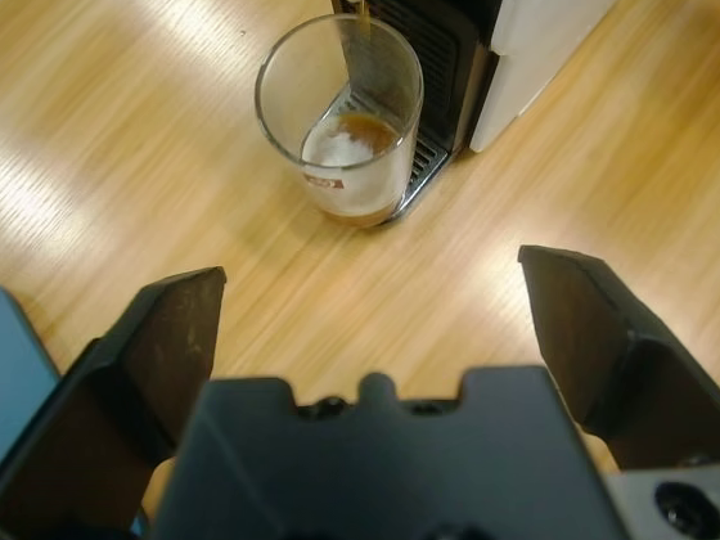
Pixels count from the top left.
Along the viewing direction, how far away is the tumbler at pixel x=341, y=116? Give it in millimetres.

254 mm

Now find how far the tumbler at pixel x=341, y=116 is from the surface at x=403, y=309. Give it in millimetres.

131 mm

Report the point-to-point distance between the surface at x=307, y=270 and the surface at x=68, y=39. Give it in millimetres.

280 mm

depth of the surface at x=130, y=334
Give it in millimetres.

80 mm

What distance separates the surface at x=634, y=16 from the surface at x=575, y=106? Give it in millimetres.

90 mm

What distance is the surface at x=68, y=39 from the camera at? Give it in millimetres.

320 mm

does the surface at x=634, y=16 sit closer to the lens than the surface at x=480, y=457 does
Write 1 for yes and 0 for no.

0

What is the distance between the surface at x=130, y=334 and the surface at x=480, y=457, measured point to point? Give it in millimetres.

72 mm

